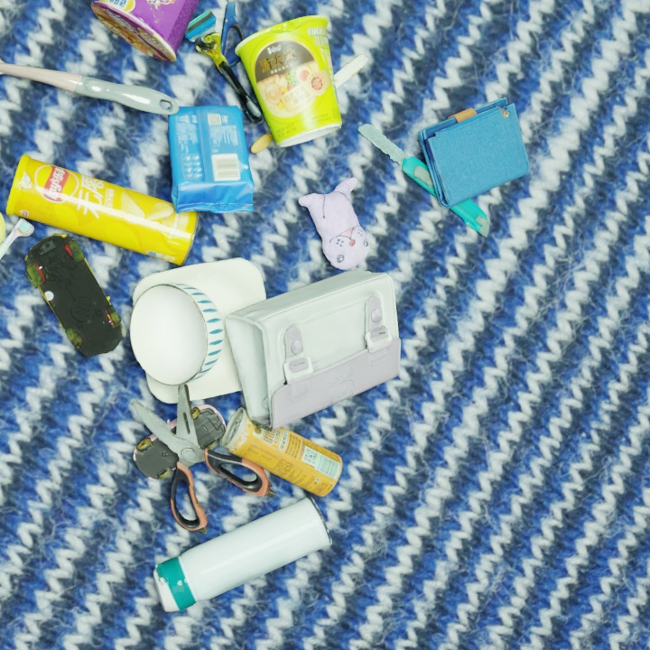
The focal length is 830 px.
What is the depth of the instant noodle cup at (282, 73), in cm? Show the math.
Edges: (277, 24), (318, 137)
Real size parallel to the image plane ≈ 13.9 cm
Apparent size = √((318 - 277)² + (137 - 24)²) = 120 px
Distance from the camera = focal length × real size / apparent size = 830 × 13.9 / 120 = 96.1 cm
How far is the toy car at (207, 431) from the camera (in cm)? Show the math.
Edges: (137, 468), (221, 417)
Real size parallel to the image plane ≈ 12.2 cm
Apparent size = √((221 - 137)² + (468 - 417)²) = 98 px
Distance from the camera = focal length × real size / apparent size = 830 × 12.2 / 98 = 103.3 cm
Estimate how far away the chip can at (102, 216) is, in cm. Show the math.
Edges: (12, 183), (194, 237)
Real size parallel to the image plane ≈ 22.1 cm
Apparent size = √((194 - 12)² + (237 - 183)²) = 190 px
Distance from the camera = focal length × real size / apparent size = 830 × 22.1 / 190 = 96.5 cm
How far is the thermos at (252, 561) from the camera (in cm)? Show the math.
Edges: (157, 592), (323, 519)
Real size parallel to the image plane ≈ 22.6 cm
Apparent size = √((323 - 157)² + (592 - 519)²) = 181 px
Distance from the camera = focal length × real size / apparent size = 830 × 22.6 / 181 = 103.6 cm
